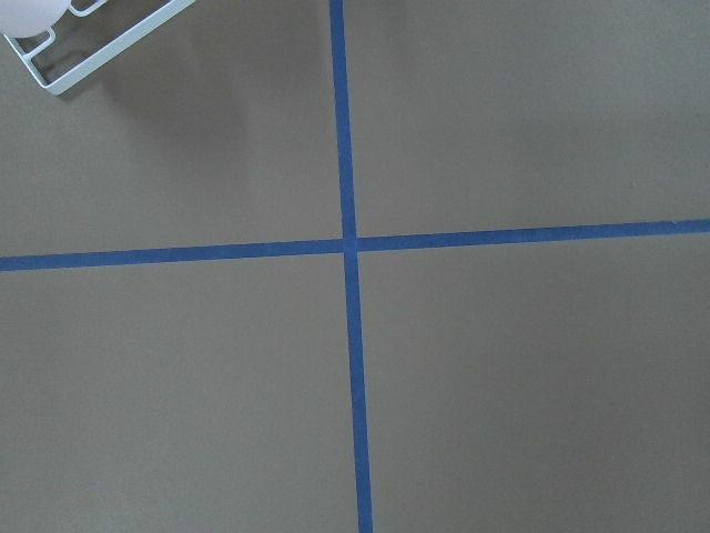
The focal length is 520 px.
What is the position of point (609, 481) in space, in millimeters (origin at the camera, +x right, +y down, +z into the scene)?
(178, 148, 360)

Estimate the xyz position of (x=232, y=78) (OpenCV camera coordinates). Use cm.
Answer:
(-8.7, -13.5, 36.4)

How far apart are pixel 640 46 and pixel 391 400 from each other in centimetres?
31.0

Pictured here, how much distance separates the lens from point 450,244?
363 mm

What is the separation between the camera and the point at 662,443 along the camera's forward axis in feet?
1.186

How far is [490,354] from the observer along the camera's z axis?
362 millimetres

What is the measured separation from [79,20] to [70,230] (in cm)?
14.8

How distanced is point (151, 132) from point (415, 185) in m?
0.190

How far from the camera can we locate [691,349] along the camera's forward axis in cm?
36.3

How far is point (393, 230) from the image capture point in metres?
0.363

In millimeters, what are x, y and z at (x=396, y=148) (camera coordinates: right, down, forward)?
(29, -86, 365)

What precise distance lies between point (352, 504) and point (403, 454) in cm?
4.9

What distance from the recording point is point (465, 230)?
364 millimetres

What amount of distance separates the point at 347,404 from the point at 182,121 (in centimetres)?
23.0

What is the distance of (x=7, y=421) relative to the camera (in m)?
0.357

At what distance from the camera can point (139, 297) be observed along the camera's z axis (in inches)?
14.19

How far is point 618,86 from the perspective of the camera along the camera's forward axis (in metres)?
0.368

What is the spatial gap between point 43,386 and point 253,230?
18.2cm
